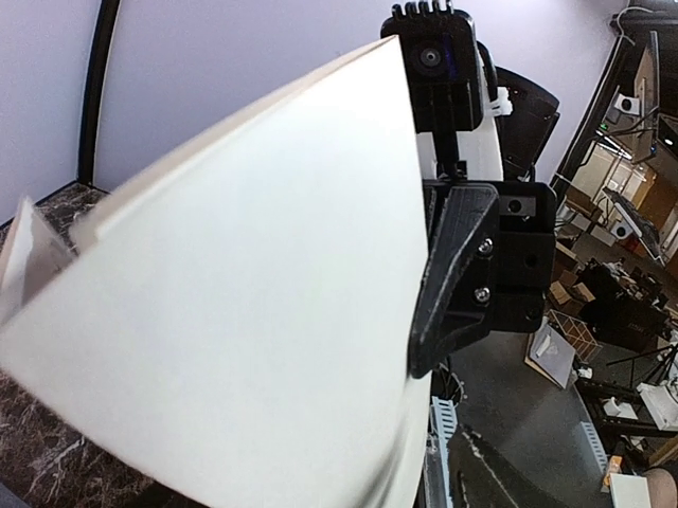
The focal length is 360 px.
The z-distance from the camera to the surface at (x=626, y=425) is 0.548 m.
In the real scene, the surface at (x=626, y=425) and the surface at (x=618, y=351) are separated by 2.991 m, point to point.
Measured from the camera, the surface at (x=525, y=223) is 0.150 m away.
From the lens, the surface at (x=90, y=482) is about 0.254 m away.
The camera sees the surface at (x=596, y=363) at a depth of 2.335 m.
